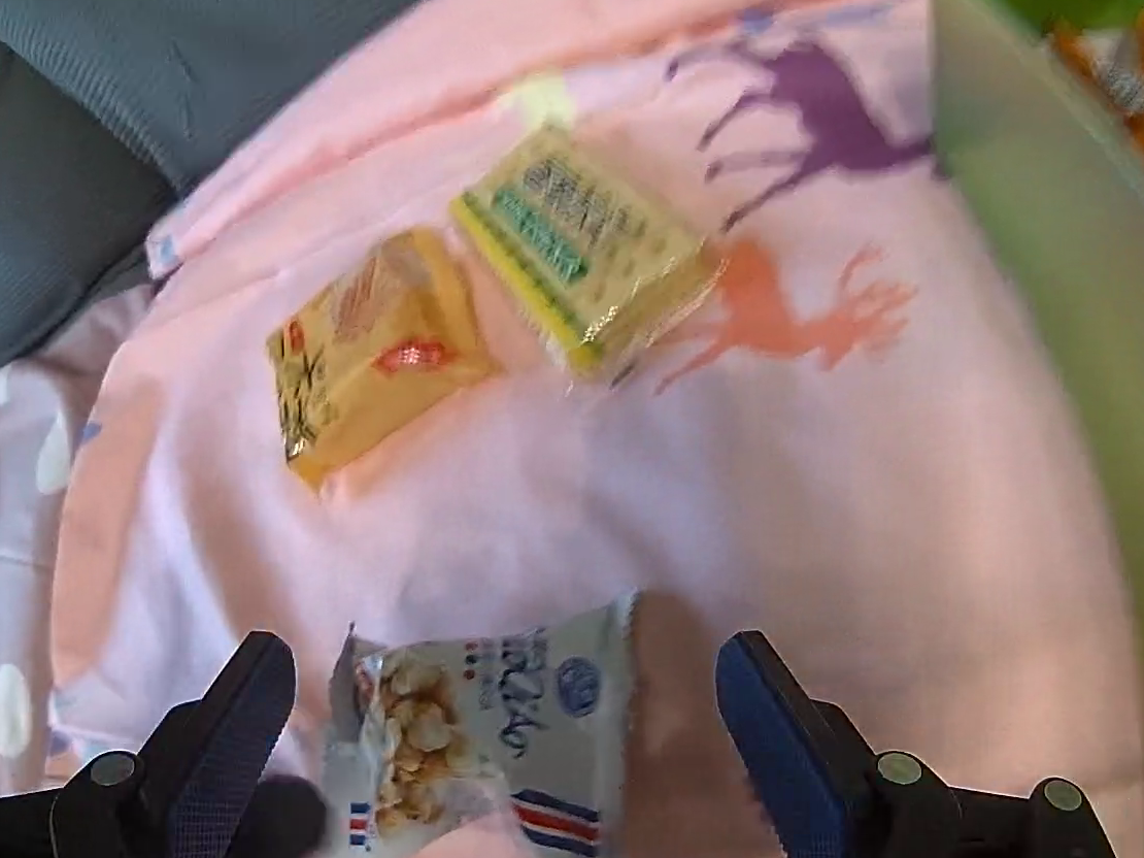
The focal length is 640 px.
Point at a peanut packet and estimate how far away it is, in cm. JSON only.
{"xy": [390, 340], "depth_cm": 19.2}
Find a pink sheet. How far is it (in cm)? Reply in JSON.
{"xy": [848, 462], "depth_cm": 13.5}
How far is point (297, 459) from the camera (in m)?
0.20
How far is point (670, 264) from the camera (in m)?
0.16
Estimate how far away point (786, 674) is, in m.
0.09
